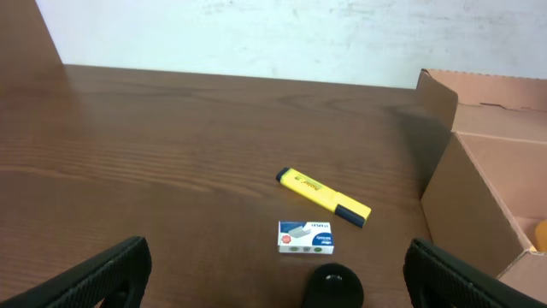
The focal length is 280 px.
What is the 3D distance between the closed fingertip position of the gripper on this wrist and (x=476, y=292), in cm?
5.7

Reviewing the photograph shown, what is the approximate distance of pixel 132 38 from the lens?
59.0 centimetres

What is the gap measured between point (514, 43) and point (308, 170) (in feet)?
1.620

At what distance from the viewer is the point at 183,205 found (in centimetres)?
31.6

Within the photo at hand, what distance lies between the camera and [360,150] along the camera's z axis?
0.411m

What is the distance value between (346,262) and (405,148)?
0.229m

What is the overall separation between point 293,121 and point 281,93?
10.9cm

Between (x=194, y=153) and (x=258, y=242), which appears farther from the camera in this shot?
(x=194, y=153)

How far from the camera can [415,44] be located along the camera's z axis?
540 millimetres

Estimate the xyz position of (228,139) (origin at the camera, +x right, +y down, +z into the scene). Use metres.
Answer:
(-0.072, -0.024, 0.422)

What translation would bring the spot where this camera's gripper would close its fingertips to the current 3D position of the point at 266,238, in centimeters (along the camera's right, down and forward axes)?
(-0.9, 5.2, 18.9)

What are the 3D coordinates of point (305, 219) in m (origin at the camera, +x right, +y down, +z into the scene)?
(0.033, 0.071, 0.305)

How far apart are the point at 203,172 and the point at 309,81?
345 mm

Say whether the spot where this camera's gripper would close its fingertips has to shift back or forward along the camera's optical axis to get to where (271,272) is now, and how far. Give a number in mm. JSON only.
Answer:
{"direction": "forward", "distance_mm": 160}

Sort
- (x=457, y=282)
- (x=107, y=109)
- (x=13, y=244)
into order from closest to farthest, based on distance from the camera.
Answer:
(x=457, y=282) < (x=13, y=244) < (x=107, y=109)

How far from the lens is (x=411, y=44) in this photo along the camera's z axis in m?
0.542

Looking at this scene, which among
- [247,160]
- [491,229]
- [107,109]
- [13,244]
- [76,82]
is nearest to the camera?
[491,229]

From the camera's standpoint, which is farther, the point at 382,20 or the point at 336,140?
the point at 382,20

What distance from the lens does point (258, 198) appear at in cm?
32.9

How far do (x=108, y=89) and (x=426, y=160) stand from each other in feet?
1.919

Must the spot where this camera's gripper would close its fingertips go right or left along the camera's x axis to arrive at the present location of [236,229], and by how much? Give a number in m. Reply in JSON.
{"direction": "left", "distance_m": 0.041}

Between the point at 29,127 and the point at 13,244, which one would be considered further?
the point at 29,127

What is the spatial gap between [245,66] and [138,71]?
245 millimetres

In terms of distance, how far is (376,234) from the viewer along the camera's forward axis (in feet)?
0.957

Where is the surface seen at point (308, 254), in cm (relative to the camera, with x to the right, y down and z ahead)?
(3.2, 9.8, 27.2)

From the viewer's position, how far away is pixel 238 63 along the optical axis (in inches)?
23.66

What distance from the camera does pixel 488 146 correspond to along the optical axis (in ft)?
0.917
